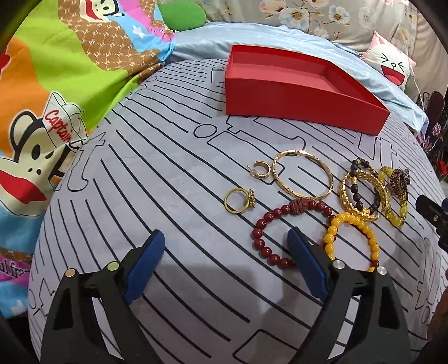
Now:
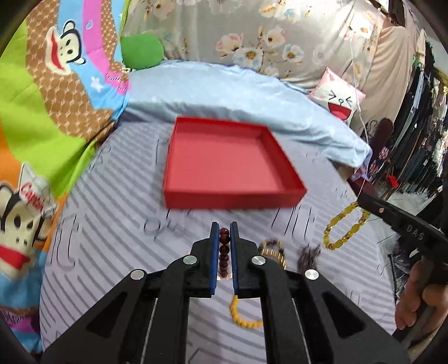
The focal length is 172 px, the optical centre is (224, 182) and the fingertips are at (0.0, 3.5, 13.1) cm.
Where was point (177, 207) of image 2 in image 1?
[240, 114]
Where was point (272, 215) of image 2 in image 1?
[355, 137]
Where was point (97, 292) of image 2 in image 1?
[104, 218]
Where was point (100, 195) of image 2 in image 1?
[141, 111]
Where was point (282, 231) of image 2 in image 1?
[370, 156]
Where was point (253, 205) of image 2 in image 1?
[333, 121]
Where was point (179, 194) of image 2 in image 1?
[246, 85]
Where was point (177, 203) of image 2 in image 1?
[241, 108]
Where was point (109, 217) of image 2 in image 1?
[150, 126]
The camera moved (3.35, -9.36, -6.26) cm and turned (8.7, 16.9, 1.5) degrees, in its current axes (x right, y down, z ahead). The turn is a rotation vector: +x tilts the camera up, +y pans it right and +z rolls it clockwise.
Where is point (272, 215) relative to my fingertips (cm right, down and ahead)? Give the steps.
Same point in image 1: (355, 137)
Lens distortion: too large to triangulate
Depth ≈ 29.6 cm
Right of the camera ≈ 8.6 cm
Down from the camera ≈ 5.9 cm
Offset = (right, down, depth) − fingertips = (8.6, 5.9, 29.6) − (0.0, 3.5, 13.1) = (8.6, 2.4, 16.5) cm
Would closing now pinch that exact spot? no
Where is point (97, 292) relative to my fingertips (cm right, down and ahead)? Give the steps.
Same point in image 1: (104, 218)
Lens distortion: too large to triangulate
Depth ≈ 14.3 cm
Right of the camera ≈ -16.7 cm
Down from the camera ≈ 14.4 cm
Offset = (right, down, depth) − fingertips = (-16.7, 14.4, 14.3) − (0.0, 3.5, 13.1) = (-16.7, 10.9, 1.2) cm
Would closing now pinch that exact spot? no
